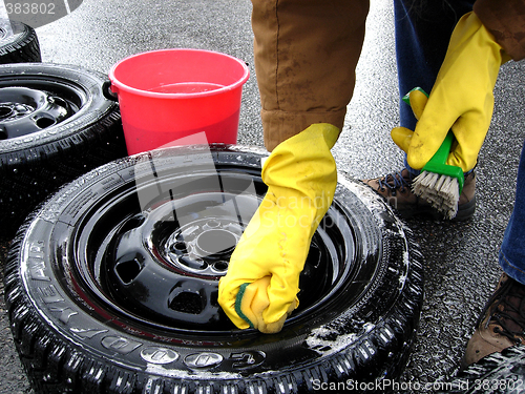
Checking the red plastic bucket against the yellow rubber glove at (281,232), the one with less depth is the yellow rubber glove.
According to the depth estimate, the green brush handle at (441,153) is 829mm from the camera.
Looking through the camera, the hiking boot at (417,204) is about 1299mm away.
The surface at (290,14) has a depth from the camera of 781mm.
